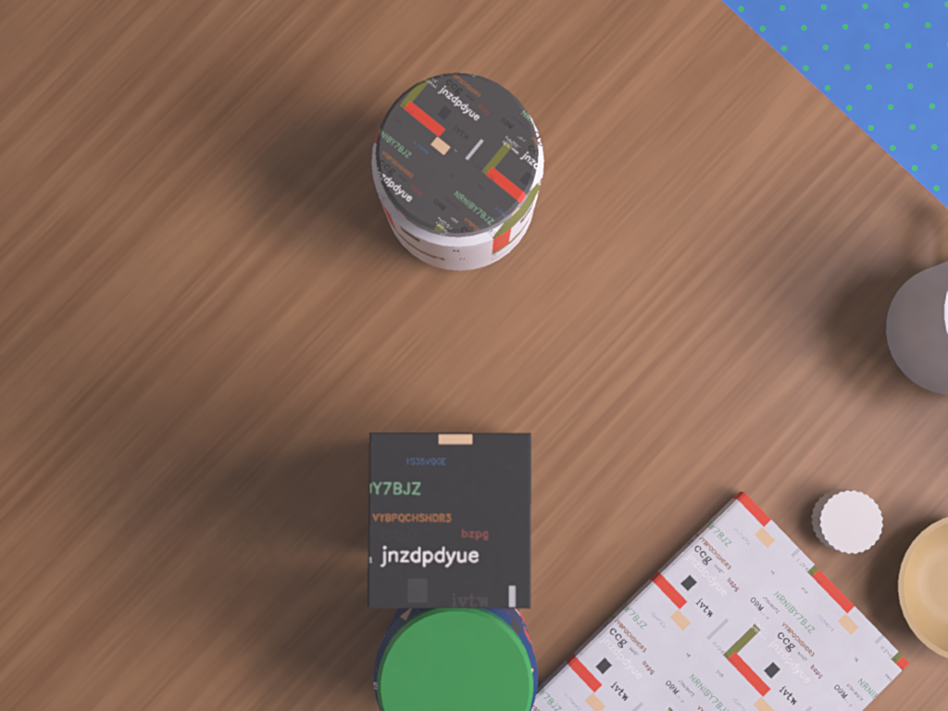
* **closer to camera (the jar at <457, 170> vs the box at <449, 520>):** box
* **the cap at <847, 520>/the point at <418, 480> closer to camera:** point at <418, 480>
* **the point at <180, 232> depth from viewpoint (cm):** 66
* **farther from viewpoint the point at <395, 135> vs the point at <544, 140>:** point at <544, 140>
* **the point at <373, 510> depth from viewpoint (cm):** 45
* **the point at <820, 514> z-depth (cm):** 63
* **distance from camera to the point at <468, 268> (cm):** 65
